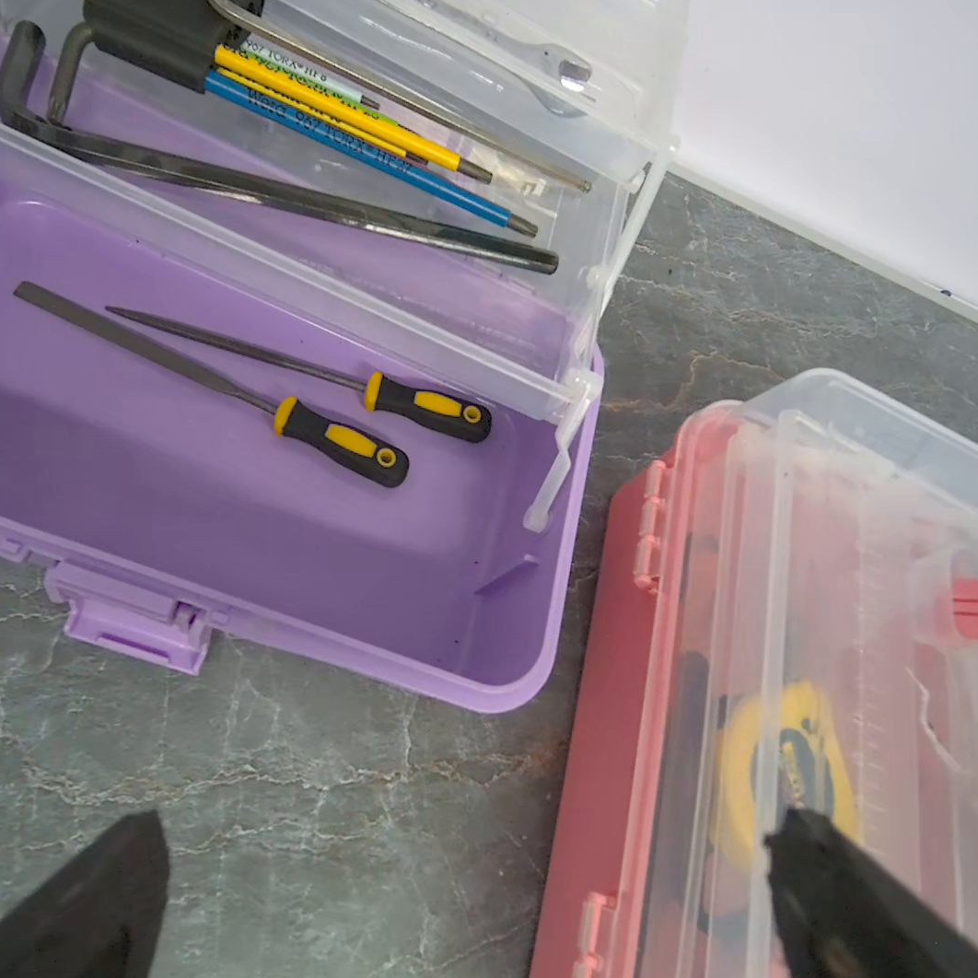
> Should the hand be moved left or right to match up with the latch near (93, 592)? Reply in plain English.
Compared with the jaws, the latch near (93, 592) is off to the left.
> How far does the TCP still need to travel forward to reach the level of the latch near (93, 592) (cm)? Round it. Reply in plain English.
The axial distance from the jaws to the latch near (93, 592) is 8 centimeters.
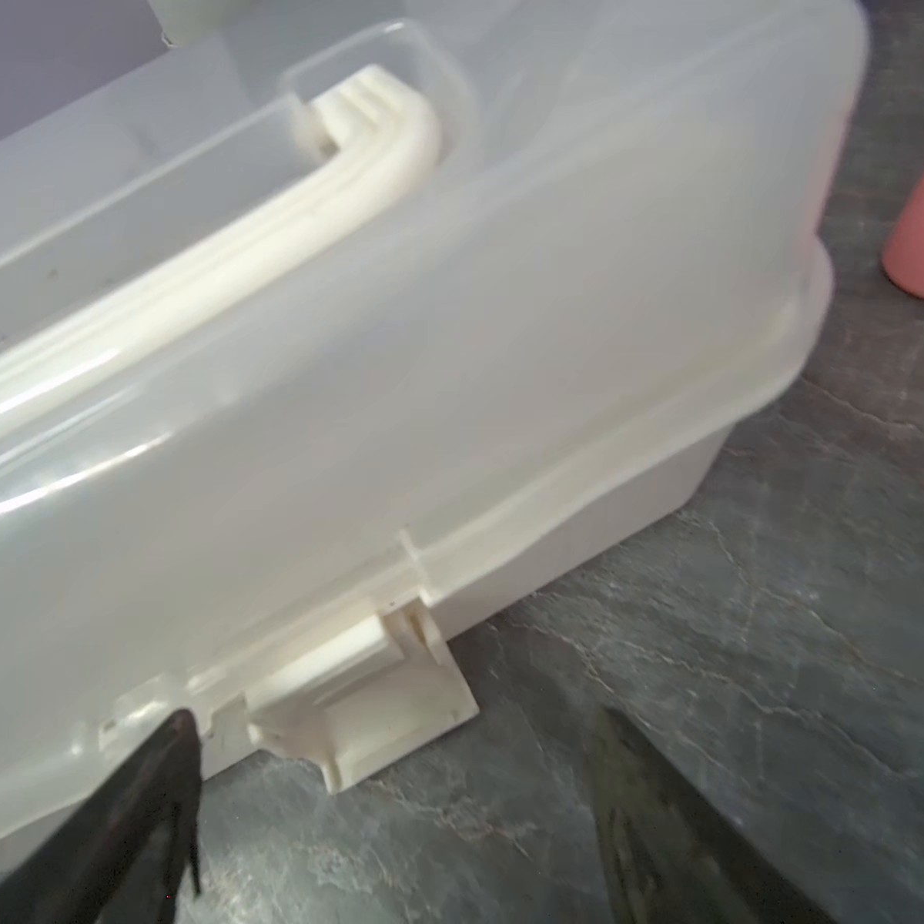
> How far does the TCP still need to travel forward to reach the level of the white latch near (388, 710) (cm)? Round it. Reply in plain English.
The axial distance from the jaws to the white latch near (388, 710) is 4 centimeters.
